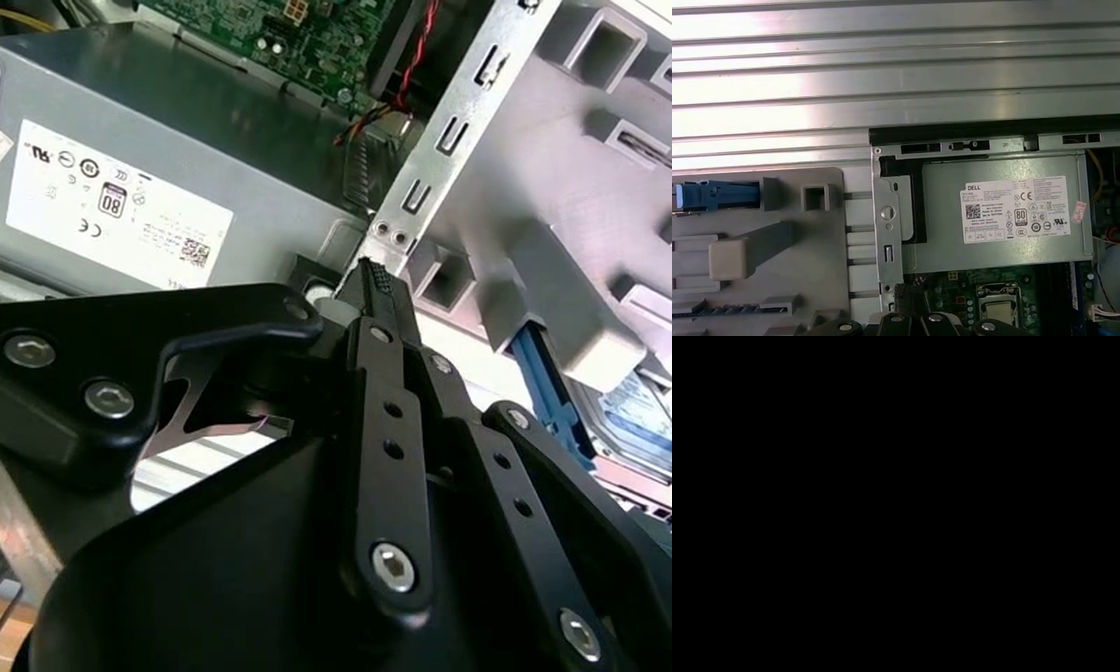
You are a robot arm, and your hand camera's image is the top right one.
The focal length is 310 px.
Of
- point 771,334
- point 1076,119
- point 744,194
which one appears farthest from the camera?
point 771,334

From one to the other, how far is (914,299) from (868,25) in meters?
0.342

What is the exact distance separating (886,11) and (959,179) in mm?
269

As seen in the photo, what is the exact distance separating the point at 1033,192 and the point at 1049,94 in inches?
8.78

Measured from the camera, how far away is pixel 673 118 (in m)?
0.369

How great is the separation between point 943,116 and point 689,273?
0.355m

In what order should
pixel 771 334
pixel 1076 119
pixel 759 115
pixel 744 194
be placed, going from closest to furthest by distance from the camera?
1. pixel 1076 119
2. pixel 744 194
3. pixel 771 334
4. pixel 759 115

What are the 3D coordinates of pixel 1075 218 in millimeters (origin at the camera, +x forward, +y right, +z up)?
(218, 128, -36)

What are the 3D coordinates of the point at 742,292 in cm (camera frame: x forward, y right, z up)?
(35.2, -18.1, -14.7)

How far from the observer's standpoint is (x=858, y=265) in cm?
36.6

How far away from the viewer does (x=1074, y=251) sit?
21.7 cm

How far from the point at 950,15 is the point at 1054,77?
15.3cm

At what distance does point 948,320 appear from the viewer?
0.109 meters

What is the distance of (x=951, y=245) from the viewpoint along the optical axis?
21.4cm

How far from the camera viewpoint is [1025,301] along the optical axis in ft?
1.152

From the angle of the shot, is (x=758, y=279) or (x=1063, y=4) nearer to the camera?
(x=758, y=279)

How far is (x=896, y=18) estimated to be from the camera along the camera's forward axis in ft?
1.264

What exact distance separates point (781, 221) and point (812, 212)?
0.118ft

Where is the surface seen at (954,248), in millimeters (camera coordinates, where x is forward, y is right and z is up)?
(214, 41, -56)

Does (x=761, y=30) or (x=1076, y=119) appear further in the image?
(x=761, y=30)

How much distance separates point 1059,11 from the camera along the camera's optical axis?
1.291 ft

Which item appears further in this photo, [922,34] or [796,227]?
[922,34]

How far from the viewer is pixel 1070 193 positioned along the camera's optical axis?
21.9cm
